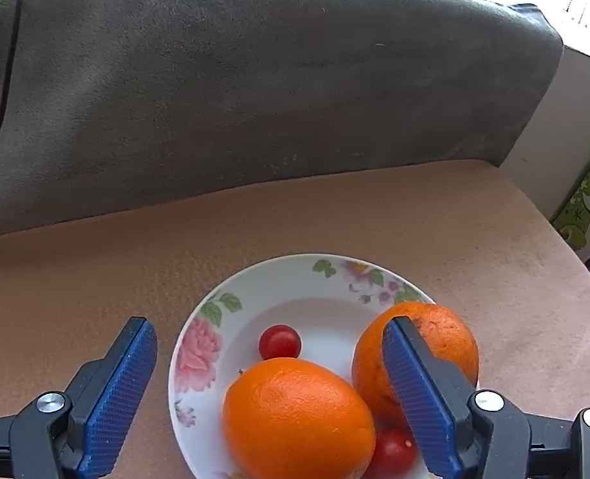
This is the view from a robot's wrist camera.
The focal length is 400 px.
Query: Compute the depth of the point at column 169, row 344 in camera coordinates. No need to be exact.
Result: about 23 centimeters
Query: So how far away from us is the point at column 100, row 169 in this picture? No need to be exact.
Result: about 22 centimeters
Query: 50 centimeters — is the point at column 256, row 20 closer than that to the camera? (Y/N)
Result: Y
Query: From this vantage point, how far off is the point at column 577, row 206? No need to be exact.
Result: about 65 centimeters
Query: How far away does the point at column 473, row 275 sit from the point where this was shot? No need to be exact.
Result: about 32 centimeters
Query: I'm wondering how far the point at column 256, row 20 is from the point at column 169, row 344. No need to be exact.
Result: about 20 centimeters
